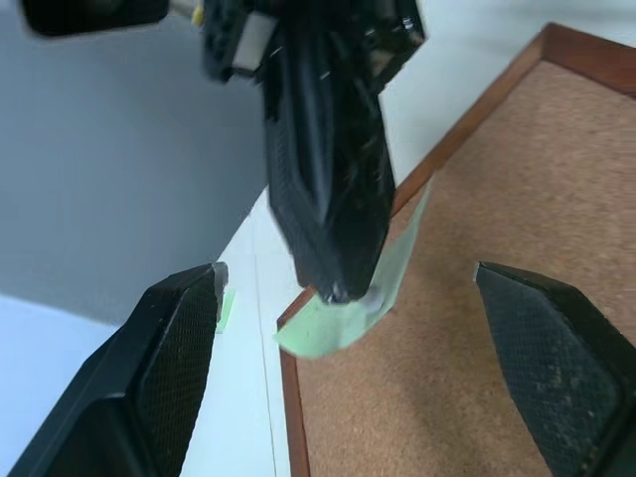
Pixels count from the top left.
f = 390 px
In camera coordinates, the point at (555,203) has a depth of 18 centimetres.
The 3D distance between the point at (523,290) and the point at (427,453) comes to 14 centimetres.
Relative to the camera, the point at (171,293) sits at a depth of 8 centimetres.
Measured from the camera, the point at (331,238) is 9 centimetres away.
Relative to the camera, the point at (355,280) sits at a depth of 9 centimetres.
